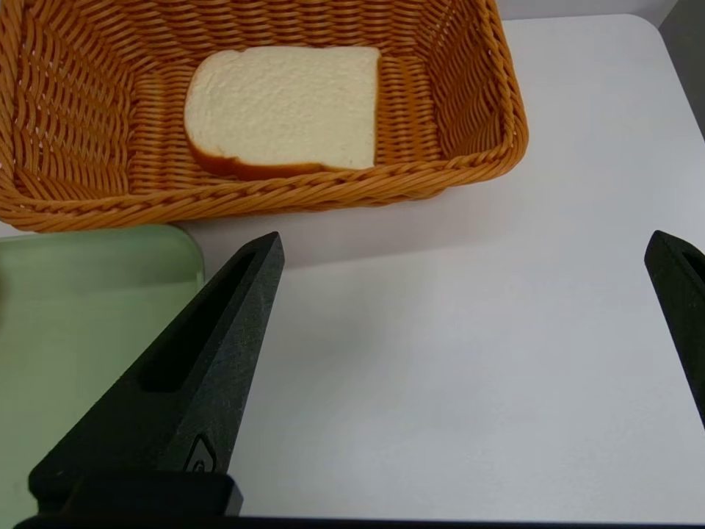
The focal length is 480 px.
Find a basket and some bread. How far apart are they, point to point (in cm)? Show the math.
Basket: pixel (86, 166), depth ≈ 30.0 cm
Bread: pixel (279, 114), depth ≈ 32.7 cm
Gap in the image plane ≈ 12.2 cm
Depth gap = 32.7 − 30.0 = 2.7 cm
Straight-line distance = √(gap in the image plane² + depth gap²) = √(12.2² + 2.7²) = 12.5 cm
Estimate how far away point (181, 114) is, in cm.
34.7
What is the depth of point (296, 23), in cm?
35.5
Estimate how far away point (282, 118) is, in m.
0.326
